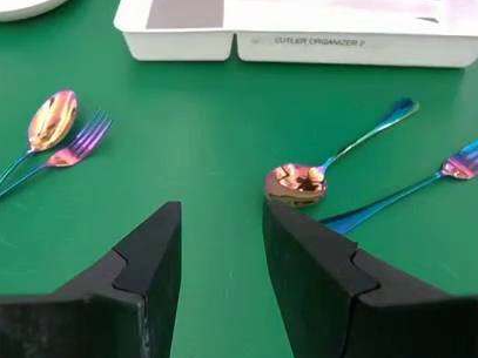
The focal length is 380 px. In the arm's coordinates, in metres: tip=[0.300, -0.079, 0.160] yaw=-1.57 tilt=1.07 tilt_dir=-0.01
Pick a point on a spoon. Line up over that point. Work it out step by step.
Spoon: at (297, 182)
Where the gripper would land: below the picture
Gap right in the picture ≈ 0.076 m
Gap up in the picture ≈ 0.126 m
Picture right, in the arm's axes = (cos(yaw), sin(yaw)) = (cos(-1.57), sin(-1.57)) = (0.001, -1.000)
Picture up, in the arm's axes = (-sin(yaw), cos(yaw)) = (1.000, 0.001)
Move = gap right × picture right + gap up × picture up = 0.076 × (0.001, -1.000) + 0.126 × (1.000, 0.001) = (0.126, -0.076) m
Goal = tip + move = (0.300, -0.079) + (0.126, -0.076) = (0.426, -0.155) m
Distance to move = √(0.126² + (-0.076)²) = 0.147 m
Lined up to begin with (within 0.02 m)? 0.147 ≥ 0.02, so no
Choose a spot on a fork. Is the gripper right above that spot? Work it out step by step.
Fork: at (469, 163)
Where the gripper would land: below the picture
Gap right in the picture ≈ 0.238 m
Gap up in the picture ≈ 0.158 m
Picture right, in the arm's axes = (cos(yaw), sin(yaw)) = (cos(-1.57), sin(-1.57)) = (0.001, -1.000)
Picture up, in the arm's axes = (-sin(yaw), cos(yaw)) = (1.000, 0.001)
Move = gap right × picture right + gap up × picture up = 0.238 × (0.001, -1.000) + 0.158 × (1.000, 0.001) = (0.158, -0.238) m
Goal = tip + move = (0.300, -0.079) + (0.158, -0.238) = (0.458, -0.317) m
Distance to move = √(0.158² + (-0.238)²) = 0.286 m
Lined up (within 0.02 m)? 0.286 ≥ 0.02, so no
